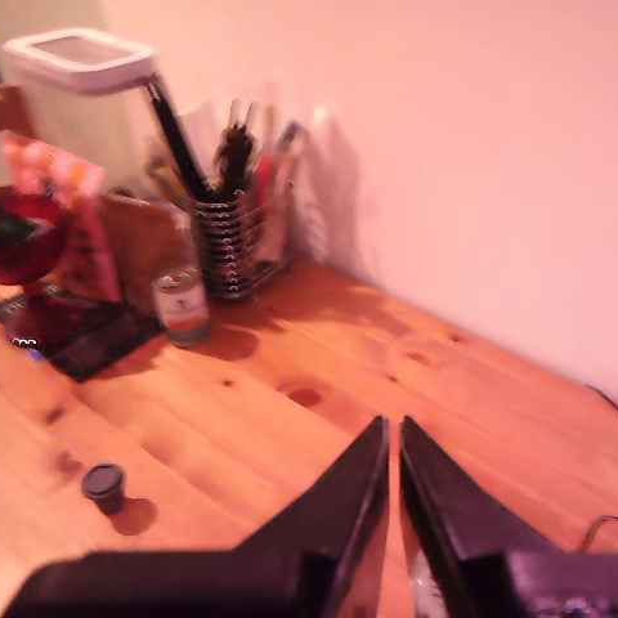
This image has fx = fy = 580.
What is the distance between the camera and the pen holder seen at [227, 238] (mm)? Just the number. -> 723
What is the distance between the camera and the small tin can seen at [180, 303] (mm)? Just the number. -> 667
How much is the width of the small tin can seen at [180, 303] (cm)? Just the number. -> 5.7
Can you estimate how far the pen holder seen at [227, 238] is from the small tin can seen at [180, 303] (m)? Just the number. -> 0.104
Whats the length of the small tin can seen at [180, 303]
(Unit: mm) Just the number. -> 91
